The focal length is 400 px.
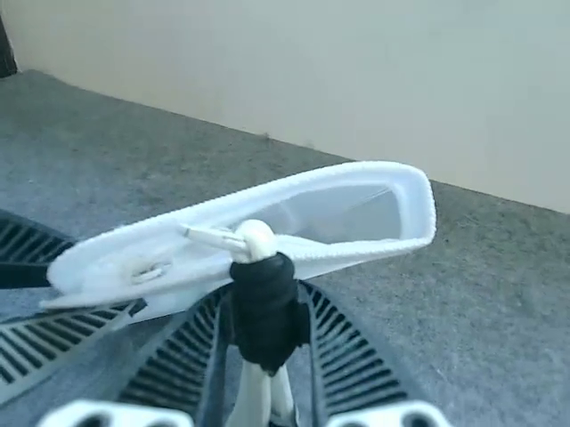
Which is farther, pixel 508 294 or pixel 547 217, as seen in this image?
pixel 547 217

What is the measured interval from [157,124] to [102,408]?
0.557 m

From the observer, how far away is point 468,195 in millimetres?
485

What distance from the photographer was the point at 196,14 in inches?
20.59

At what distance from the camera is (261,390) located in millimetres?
125

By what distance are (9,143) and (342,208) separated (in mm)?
514

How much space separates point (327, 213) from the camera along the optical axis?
0.150 meters

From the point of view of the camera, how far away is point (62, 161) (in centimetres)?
47.5

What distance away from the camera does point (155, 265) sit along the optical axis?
0.126 meters

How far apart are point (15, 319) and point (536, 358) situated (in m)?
0.330

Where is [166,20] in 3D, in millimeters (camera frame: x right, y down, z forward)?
(-173, -262, 543)

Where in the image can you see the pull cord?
(256,237)

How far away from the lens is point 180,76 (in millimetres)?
586

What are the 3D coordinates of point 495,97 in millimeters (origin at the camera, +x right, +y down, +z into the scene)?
(224, -131, 452)

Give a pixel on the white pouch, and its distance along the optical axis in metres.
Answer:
(343, 202), 0.151 metres

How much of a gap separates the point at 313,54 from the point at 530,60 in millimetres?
240

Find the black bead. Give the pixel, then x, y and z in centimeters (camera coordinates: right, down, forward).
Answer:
(263, 311), at (-0.9, 2.7, 11.2)

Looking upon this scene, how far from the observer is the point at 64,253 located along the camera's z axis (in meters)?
0.129

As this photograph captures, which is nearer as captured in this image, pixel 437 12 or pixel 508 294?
pixel 508 294

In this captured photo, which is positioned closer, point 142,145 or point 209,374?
point 209,374
